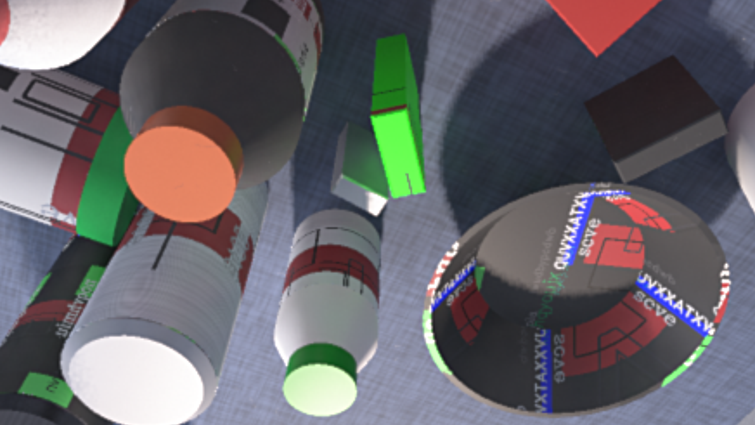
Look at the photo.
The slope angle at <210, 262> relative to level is 90°.
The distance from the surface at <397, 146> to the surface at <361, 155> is 62 millimetres.
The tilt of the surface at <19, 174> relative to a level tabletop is 7°.
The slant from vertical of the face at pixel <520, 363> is 32°.
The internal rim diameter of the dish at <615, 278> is 141 millimetres.
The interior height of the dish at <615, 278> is 40 millimetres.
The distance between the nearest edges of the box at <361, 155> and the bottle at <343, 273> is 34 millimetres.
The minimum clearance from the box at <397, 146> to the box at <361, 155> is 15 millimetres.
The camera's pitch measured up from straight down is 32°.
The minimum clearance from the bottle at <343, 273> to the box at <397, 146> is 60 millimetres.
